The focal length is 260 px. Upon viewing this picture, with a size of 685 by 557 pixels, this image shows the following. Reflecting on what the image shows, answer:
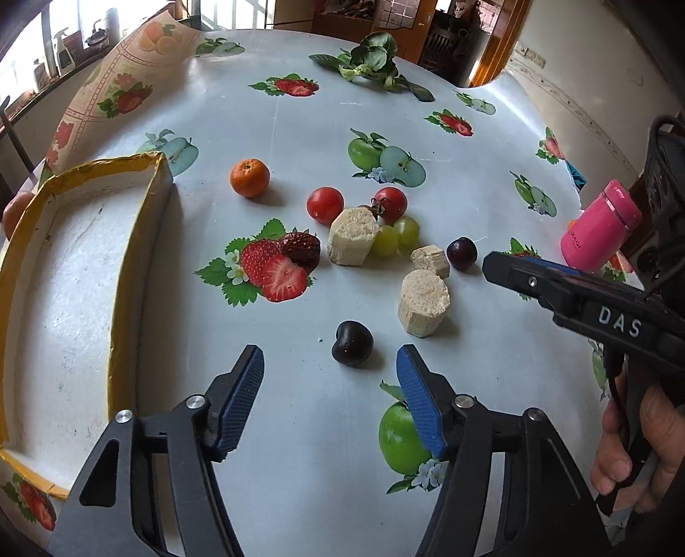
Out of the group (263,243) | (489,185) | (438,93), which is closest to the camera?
(263,243)

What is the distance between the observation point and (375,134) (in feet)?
0.912

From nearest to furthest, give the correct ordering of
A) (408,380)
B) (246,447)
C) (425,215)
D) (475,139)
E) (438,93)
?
1. (408,380)
2. (246,447)
3. (425,215)
4. (475,139)
5. (438,93)

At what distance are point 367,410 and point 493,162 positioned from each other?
0.379 m

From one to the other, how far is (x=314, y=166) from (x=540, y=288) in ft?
0.735

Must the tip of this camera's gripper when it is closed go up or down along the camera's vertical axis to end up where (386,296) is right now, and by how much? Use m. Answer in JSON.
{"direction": "up", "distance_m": 0.023}

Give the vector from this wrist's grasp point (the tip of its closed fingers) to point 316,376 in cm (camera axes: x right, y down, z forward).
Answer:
(-0.8, 2.5, 2.9)

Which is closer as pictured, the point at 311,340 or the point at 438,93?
the point at 311,340

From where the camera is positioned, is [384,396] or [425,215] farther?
[425,215]

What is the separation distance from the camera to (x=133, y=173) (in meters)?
0.199

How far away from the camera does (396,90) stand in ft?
1.124

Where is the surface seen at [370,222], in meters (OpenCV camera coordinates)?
(0.030, -0.043, 0.186)

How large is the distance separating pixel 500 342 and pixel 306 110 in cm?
32.2

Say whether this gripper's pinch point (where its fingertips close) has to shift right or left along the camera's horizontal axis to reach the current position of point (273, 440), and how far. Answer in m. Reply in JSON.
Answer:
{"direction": "left", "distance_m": 0.033}

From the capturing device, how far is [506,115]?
374mm

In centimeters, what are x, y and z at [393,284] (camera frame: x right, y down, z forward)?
(5.0, 0.2, 20.0)

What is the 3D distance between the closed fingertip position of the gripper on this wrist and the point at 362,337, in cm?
3.4

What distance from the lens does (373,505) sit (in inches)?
4.54

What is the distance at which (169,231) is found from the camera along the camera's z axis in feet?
0.642

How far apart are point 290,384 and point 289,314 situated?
0.158 feet

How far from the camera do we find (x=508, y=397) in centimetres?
15.7

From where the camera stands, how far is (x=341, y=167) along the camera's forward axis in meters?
0.252

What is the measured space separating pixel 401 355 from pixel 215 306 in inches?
5.06

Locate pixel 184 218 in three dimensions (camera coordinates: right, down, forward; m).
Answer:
(-0.128, -0.056, 0.204)

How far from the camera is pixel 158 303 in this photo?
0.545ft

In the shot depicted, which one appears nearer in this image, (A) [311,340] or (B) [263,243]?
(A) [311,340]

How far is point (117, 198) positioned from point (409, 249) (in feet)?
0.979
